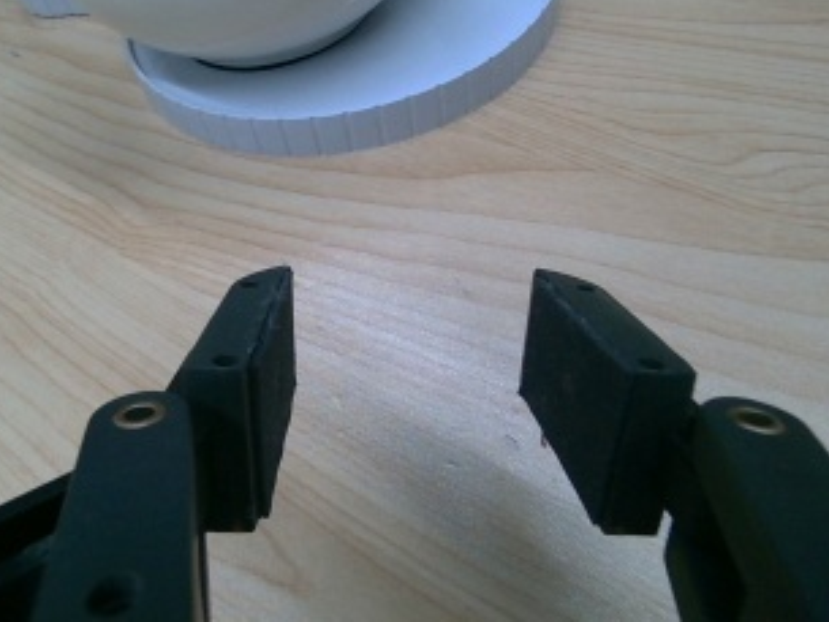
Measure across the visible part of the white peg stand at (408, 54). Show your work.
Physical size ≈ 14.0 cm
Edges: (163, 116), (553, 19)
Apparent size = √((553 − 163)² + (116 − 19)²) = 402 px
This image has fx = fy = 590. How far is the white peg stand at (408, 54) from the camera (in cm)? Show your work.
Distance from the camera = focal length × physical size / apparent size = 590 × 14.0 / 402 = 20.5 cm
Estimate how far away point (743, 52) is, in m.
0.191
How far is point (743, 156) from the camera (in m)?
0.167
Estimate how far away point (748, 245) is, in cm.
15.0
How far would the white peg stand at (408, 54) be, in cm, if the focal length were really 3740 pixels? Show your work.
Distance from the camera = focal length × physical size / apparent size = 3740 × 14.0 / 402 = 130.2 cm
